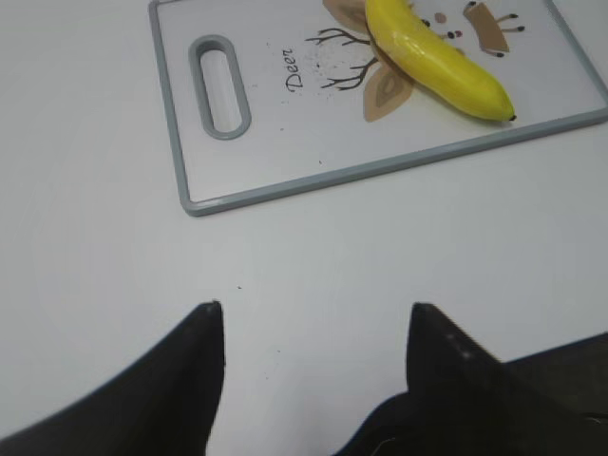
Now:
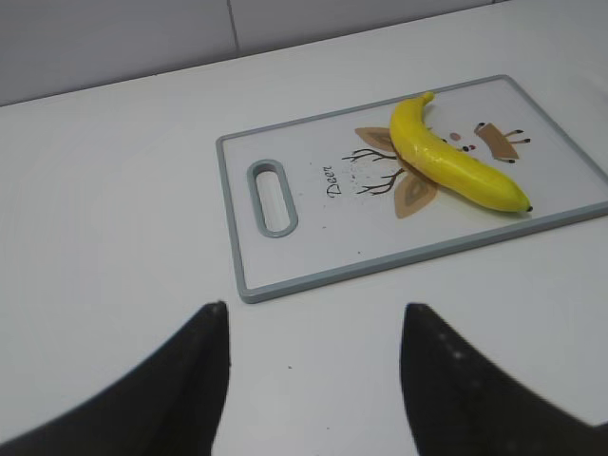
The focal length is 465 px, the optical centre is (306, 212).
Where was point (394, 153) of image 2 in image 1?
[368, 36]
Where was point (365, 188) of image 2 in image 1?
[331, 81]
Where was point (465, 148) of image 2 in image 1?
[451, 35]
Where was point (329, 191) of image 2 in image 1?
[288, 83]
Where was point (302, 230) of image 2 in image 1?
[256, 131]
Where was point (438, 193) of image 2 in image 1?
[414, 92]
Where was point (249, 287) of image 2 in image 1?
[194, 199]
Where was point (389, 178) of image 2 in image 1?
[360, 69]
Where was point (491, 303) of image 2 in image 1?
[458, 225]
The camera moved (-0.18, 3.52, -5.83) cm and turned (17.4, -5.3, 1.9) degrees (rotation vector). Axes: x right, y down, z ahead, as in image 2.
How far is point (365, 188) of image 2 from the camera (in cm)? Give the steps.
Match in image 1: (331, 81)
Lens distortion: small
With the camera's turn undone = (331, 81) rotated by (-17.4, 5.3, -1.9) degrees = (371, 224)
Disparity in y = 224 - 188 = 36 px
Pixels from centre = 224 - 212 = 12 px
Depth = (focal length * move down - pixels from centre * move ahead) / disparity = (465 * 3.52 - 12 * (-5.83)) / 36 = (1636.8 - (-69.96)) / 36 = 1706.76 / 36 = 47.4 cm
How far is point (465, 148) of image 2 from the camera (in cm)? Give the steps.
Match in image 1: (451, 35)
Lens distortion: small
With the camera's turn undone = (451, 35) rotated by (-17.4, 5.3, -1.9) degrees = (485, 176)
Disparity in y = 176 - 148 = 28 px
Pixels from centre = 176 - 212 = -36 px
Depth = (focal length * move down - pixels from centre * move ahead) / disparity = (465 * 3.52 - (-36) * (-5.83)) / 28 = (1636.8 - 209.88) / 28 = 1426.92 / 28 = 51.0 cm
